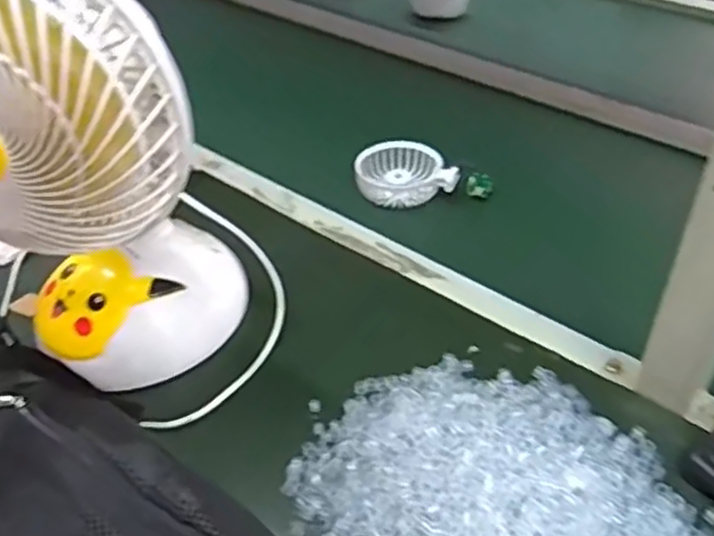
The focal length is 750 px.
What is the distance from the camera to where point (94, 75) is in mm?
398

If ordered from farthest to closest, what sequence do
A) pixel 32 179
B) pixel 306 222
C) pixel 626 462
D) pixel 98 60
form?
pixel 306 222
pixel 626 462
pixel 32 179
pixel 98 60

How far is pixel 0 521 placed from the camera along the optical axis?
1.423ft

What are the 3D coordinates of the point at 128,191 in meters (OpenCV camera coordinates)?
(-0.137, -0.046, 0.443)

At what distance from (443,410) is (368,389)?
0.061 metres

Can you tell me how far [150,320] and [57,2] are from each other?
25.6cm

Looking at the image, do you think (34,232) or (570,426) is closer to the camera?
(34,232)

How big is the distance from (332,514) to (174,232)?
0.864 ft

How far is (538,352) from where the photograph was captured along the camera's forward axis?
1.942 ft

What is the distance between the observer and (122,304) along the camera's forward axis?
1.853 ft

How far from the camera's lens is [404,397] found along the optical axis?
55.1 centimetres

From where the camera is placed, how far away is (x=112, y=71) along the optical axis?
40.1 centimetres

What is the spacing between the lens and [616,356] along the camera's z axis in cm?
58.8

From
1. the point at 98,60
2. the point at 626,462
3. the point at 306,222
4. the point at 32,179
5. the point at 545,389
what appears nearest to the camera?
the point at 98,60

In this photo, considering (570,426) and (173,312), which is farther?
(173,312)

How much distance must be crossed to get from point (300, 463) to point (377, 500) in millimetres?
63

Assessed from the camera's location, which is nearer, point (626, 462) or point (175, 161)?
point (175, 161)

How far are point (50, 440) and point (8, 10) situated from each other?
25.2 cm

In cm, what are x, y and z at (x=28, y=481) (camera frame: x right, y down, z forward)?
(-20.0, 13.0, 44.3)

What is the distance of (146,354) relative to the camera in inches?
22.43

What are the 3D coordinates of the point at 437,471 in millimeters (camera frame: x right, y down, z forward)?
(53, 135, 492)

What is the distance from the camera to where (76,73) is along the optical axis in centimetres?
39.4

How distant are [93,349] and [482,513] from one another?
0.308 meters
